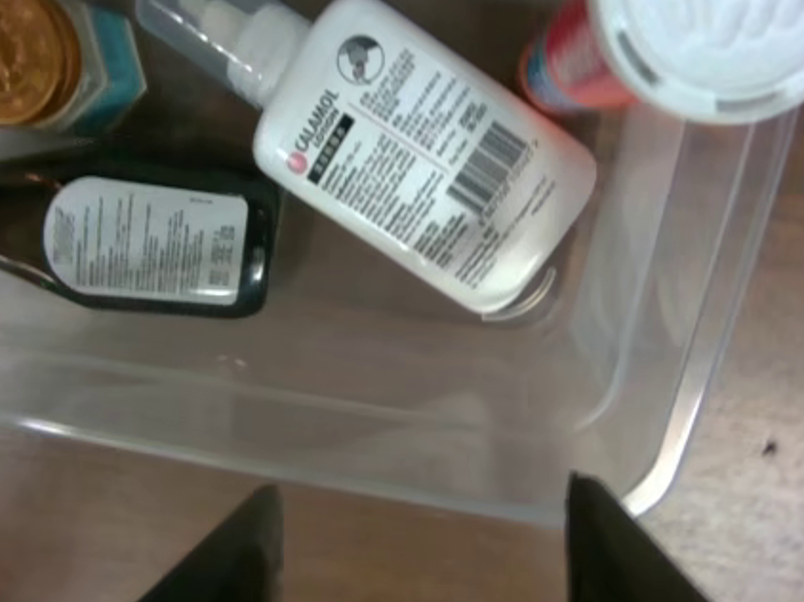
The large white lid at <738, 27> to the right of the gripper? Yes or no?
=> Yes.
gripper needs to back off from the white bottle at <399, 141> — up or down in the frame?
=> down
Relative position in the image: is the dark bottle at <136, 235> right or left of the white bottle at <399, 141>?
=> left
